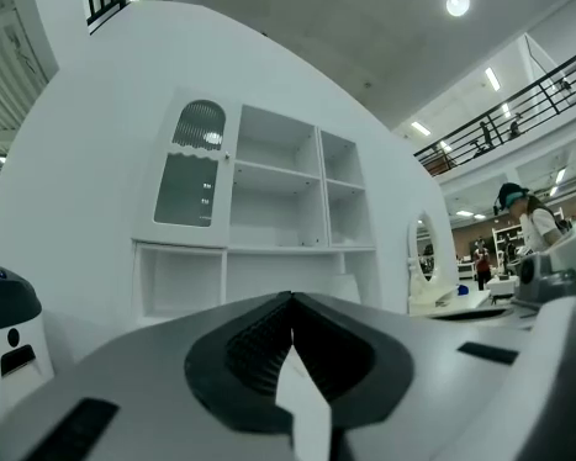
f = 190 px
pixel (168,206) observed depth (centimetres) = 52
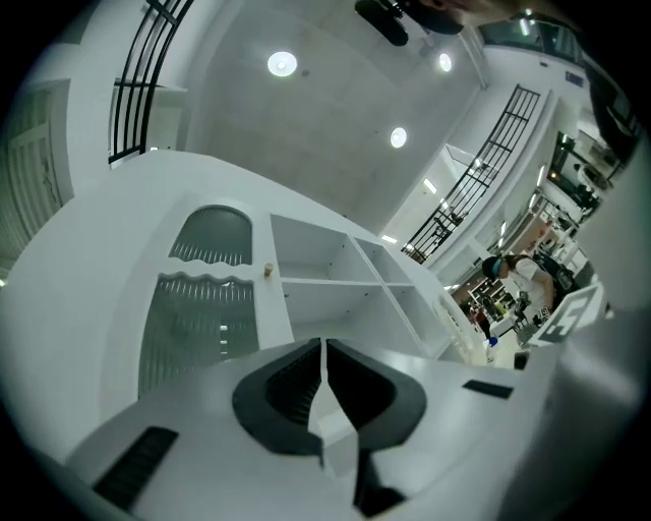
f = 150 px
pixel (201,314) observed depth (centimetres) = 20
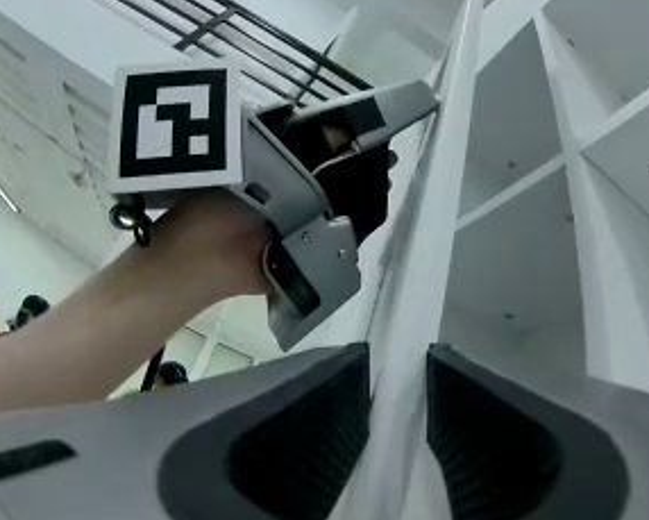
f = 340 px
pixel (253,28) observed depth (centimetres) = 269
